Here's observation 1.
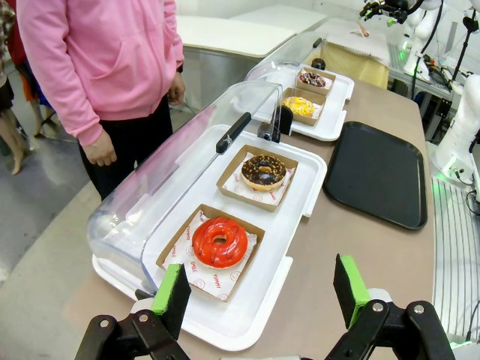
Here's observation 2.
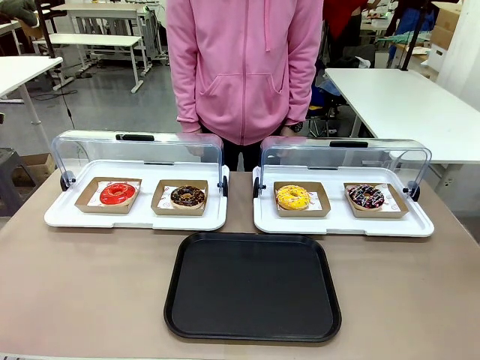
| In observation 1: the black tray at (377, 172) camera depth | 62.5 cm. |
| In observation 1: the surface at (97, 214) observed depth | 31.5 cm. |
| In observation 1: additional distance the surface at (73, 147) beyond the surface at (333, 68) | 36.1 cm. |
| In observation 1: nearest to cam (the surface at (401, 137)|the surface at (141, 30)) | The surface at (141, 30). |
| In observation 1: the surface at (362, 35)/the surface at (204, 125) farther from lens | The surface at (362, 35). |
